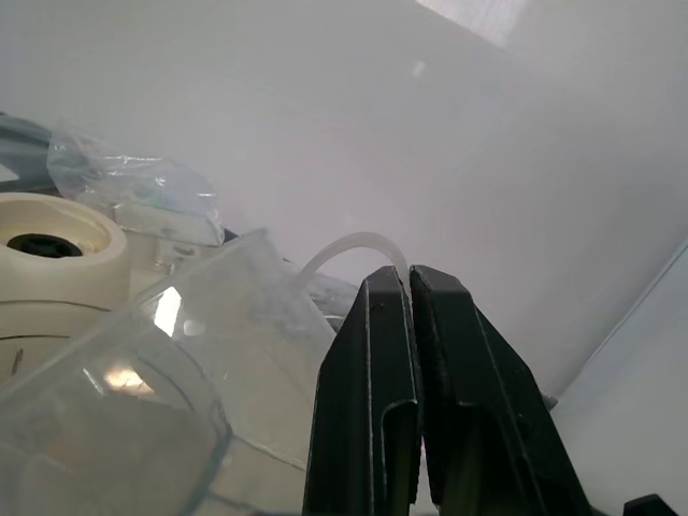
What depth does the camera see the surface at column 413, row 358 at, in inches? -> 2.6 inches
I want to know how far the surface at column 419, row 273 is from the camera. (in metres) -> 0.088 metres
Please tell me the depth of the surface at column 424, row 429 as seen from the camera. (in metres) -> 0.065 metres
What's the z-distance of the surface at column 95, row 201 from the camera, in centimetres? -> 51.5 centimetres
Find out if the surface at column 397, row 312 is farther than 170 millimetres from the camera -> No
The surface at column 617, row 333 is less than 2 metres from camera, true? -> Yes
